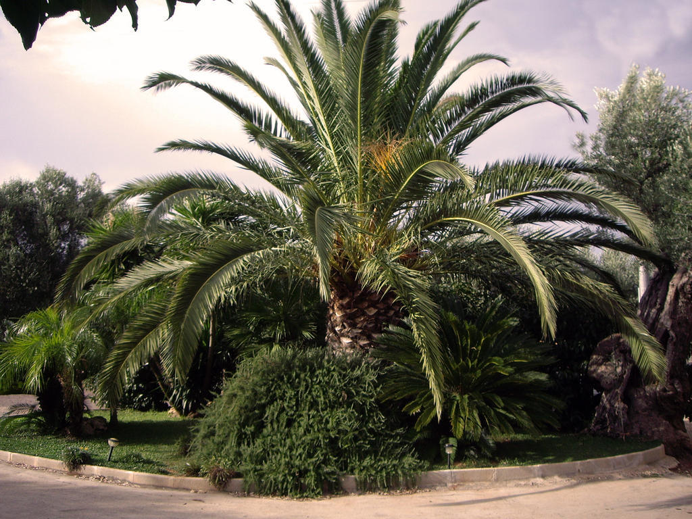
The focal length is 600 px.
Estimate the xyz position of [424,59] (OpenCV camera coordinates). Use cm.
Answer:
(133, -341, 1012)

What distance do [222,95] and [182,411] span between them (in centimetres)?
759

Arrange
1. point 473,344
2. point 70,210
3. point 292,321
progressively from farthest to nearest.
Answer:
point 70,210
point 292,321
point 473,344

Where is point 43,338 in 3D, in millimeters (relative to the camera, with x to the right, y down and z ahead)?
(-5068, 1319, 9977)

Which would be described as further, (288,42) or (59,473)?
(288,42)

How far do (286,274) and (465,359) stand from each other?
10.9 feet

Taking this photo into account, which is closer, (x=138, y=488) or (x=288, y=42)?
(x=138, y=488)

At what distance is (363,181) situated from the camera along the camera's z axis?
9.58 meters

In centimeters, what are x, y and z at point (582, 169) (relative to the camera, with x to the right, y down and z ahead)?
(380, -145, 955)

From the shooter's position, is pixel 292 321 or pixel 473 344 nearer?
pixel 473 344

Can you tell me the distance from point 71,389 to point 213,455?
3661 millimetres

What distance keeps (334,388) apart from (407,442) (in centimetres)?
127

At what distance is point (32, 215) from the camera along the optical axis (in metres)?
24.5

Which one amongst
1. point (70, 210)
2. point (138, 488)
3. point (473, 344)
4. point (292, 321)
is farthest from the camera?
point (70, 210)

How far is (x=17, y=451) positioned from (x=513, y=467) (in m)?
7.25

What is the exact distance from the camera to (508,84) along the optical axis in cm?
971

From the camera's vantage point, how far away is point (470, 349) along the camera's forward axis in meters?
8.77

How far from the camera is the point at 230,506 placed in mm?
6684

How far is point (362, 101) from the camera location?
9.07 m

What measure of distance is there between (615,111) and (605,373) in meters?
5.95

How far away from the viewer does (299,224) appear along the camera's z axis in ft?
30.8

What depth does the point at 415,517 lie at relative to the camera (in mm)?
6270

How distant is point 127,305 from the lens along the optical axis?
11055 mm
